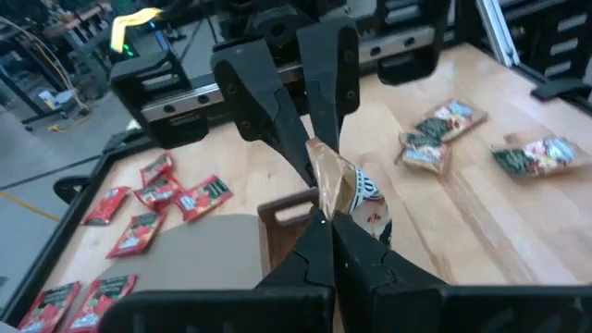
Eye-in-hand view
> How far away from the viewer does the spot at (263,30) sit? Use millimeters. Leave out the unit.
161
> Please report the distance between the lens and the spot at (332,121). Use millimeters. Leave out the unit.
143
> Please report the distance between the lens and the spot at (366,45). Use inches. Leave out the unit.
6.4
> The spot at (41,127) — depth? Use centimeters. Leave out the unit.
375.4
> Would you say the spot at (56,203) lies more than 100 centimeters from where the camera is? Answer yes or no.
Yes.
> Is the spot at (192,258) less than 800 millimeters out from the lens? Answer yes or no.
Yes.
